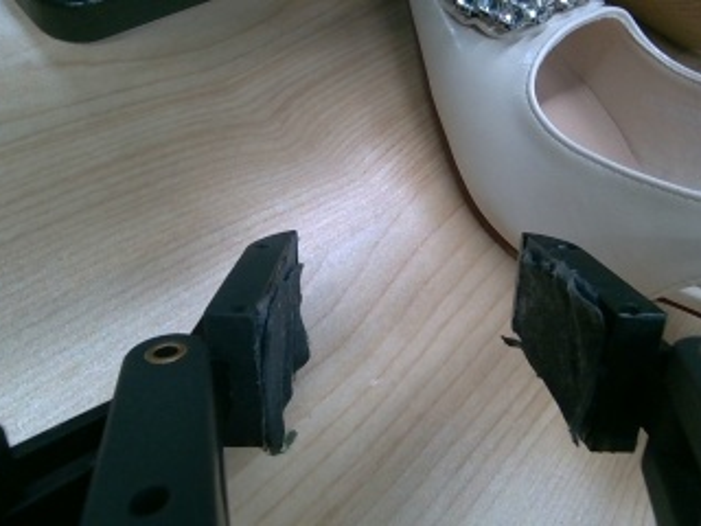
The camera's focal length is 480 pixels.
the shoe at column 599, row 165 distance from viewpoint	121 mm
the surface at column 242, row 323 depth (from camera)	71 mm
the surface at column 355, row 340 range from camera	132 mm
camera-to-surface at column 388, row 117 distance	166 mm
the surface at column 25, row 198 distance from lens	123 mm
